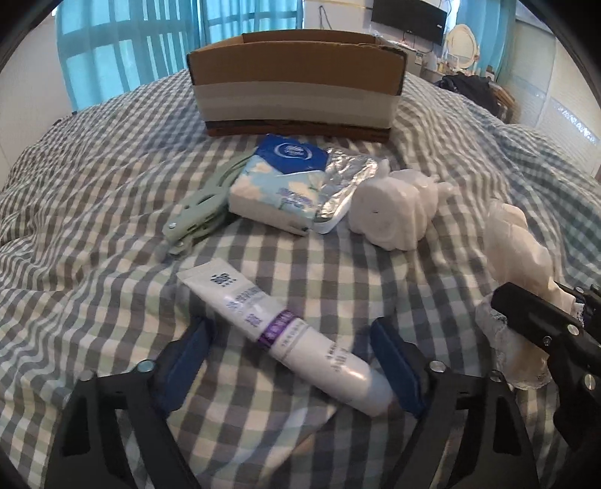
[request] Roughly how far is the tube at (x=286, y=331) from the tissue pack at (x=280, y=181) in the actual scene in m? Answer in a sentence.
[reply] A string stretched from the tube at (x=286, y=331) to the tissue pack at (x=280, y=181) would measure 0.087 m.
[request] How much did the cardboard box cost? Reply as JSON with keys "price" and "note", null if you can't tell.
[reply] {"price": null, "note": "can't tell the box's price from a photo"}
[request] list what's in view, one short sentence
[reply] A white and purple tube, a cardboard box, a blue and white pack, a silver foil item, a green plastic item and white wrapped bundles are on a checkered cloth, with blue curtains and a dark screen behind.
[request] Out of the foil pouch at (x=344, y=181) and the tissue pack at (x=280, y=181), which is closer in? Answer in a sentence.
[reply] The nearer to the camera, of the foil pouch at (x=344, y=181) and the tissue pack at (x=280, y=181), is the tissue pack.
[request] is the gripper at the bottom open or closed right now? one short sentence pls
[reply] The gripper is open, with its jaws apart.
